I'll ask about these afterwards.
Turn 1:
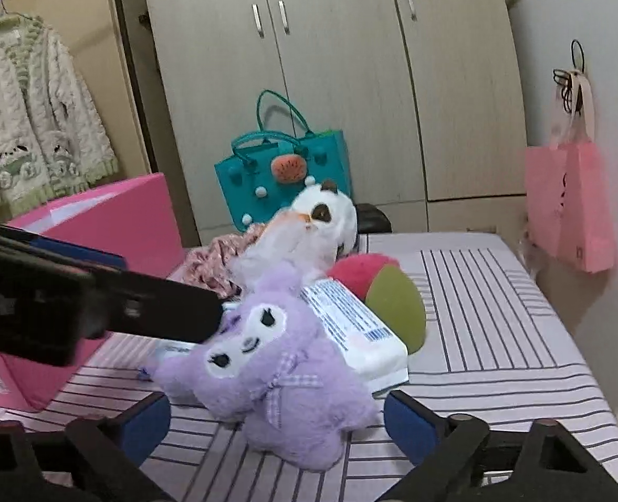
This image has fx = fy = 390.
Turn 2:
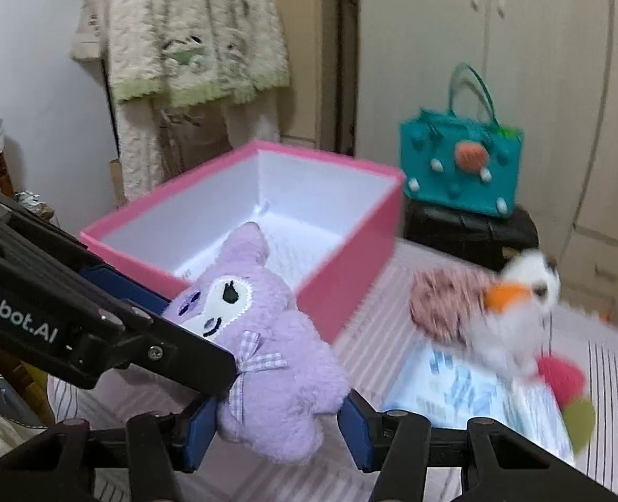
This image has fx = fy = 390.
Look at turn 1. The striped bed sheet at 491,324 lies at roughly 25.0 centimetres from the camera.
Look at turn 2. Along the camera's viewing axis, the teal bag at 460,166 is 86.6 centimetres out.
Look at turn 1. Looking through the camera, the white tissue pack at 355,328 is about 21.6 centimetres away.
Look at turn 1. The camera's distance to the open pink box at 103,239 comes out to 31.3 centimetres.
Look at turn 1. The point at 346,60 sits 101.0 centimetres from the camera.
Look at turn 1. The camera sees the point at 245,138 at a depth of 78.6 centimetres.
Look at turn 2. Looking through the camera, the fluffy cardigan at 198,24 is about 88.9 centimetres away.
